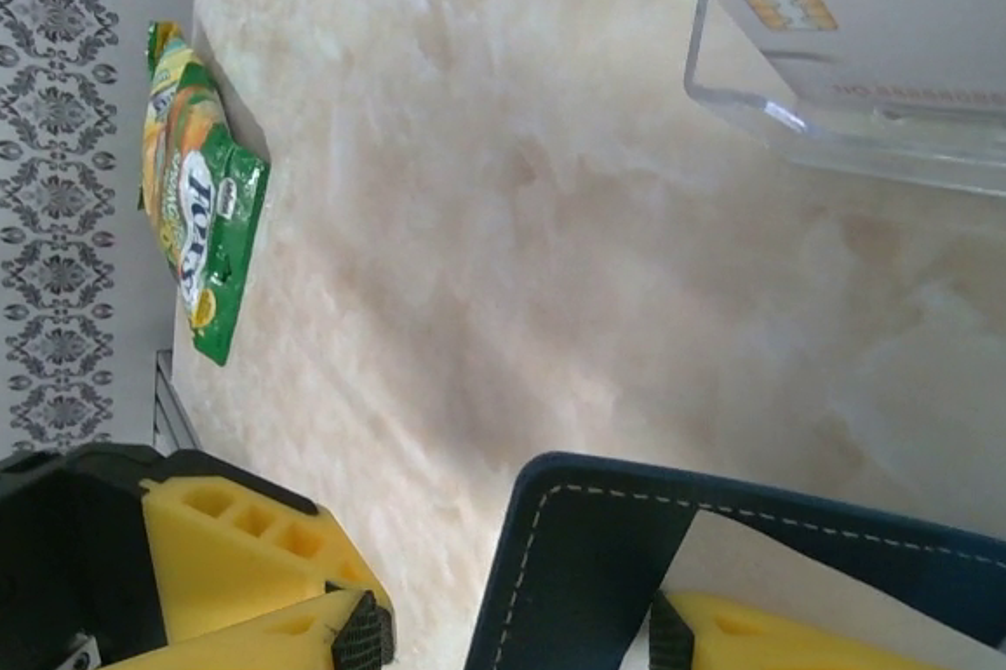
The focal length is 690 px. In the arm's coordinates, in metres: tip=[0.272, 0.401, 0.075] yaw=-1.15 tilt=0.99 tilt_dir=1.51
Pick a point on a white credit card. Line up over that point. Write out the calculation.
White credit card: pixel (900, 23)
Going straight down, the gripper lands at: (516, 624)
Gap right in the picture: about 0.032 m
Gap up in the picture: about 0.079 m
Picture right, in the arm's axes = (cos(yaw), sin(yaw)) = (cos(-1.15), sin(-1.15)) = (0.408, -0.913)
Picture up, in the arm's axes = (-sin(yaw), cos(yaw)) = (0.913, 0.408)
Move = gap right * picture right + gap up * picture up = 0.032 * (0.408, -0.913) + 0.079 * (0.913, 0.408) = (0.085, 0.003) m
New position = tip + move = (0.272, 0.401) + (0.085, 0.003) = (0.357, 0.404) m
Length of the move = sqrt(0.085^2 + 0.003^2) = 0.085 m
Lined up before the move (within 0.02 m)? 0.085 >= 0.02, so no
